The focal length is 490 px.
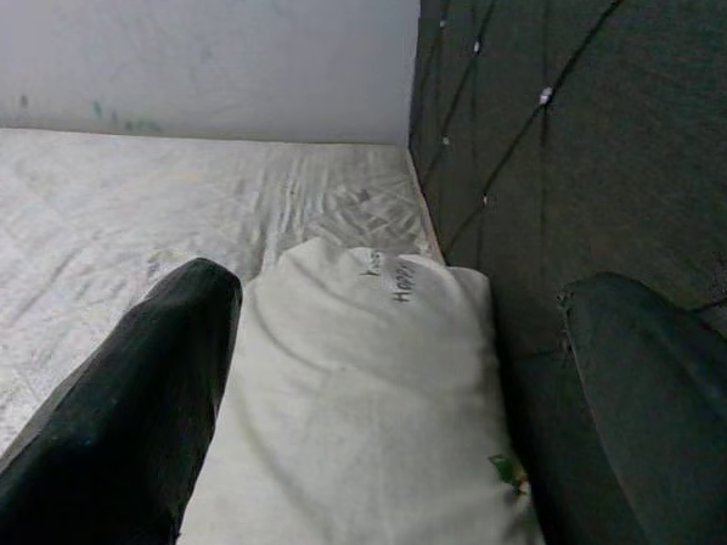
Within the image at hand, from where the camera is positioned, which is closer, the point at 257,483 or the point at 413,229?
the point at 257,483

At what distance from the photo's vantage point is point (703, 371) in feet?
0.22

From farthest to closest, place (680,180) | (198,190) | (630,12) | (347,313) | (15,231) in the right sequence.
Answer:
(198,190)
(15,231)
(347,313)
(630,12)
(680,180)

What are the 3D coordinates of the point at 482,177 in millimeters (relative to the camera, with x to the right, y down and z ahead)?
(163, -131, 684)

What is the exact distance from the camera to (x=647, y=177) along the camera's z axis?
0.34 meters

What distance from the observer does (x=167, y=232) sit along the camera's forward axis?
0.92m

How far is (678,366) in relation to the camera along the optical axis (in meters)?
0.07

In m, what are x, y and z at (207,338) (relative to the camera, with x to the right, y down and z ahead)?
(-0.025, 0.011, 0.080)

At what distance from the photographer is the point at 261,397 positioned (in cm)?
41.7

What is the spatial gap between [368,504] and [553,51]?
428 millimetres

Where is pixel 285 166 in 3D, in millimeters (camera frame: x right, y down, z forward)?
(-188, -254, 1188)

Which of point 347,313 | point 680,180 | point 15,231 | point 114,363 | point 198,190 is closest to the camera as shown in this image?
point 114,363

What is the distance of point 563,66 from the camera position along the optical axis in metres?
0.45

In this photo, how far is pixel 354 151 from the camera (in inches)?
50.40

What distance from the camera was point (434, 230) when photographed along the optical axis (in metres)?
0.97

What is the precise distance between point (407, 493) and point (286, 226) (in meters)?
0.68

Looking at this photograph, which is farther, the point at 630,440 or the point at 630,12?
the point at 630,12

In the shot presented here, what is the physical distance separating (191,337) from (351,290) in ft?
1.59

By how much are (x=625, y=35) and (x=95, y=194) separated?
1003 mm

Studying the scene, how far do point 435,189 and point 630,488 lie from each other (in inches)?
36.15

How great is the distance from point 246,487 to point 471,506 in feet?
0.53

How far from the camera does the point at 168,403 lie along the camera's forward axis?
0.07 metres
